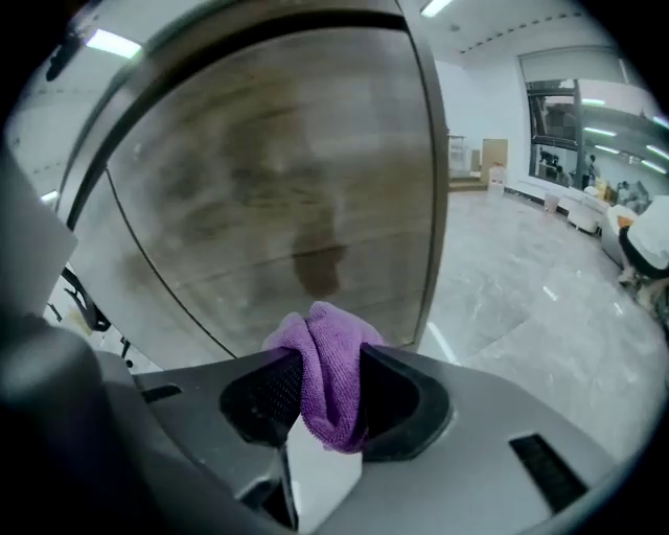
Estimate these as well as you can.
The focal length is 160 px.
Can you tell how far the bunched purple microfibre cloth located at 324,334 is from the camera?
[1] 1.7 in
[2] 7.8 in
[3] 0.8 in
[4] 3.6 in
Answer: [4]
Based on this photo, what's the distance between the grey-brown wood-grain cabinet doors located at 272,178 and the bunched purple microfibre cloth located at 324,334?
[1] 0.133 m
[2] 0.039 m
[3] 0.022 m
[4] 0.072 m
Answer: [1]
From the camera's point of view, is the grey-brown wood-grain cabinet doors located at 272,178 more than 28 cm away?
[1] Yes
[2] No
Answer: [2]
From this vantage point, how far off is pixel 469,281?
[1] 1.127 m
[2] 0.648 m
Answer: [2]
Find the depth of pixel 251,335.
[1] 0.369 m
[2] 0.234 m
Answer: [2]
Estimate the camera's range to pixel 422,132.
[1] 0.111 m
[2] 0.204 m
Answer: [1]
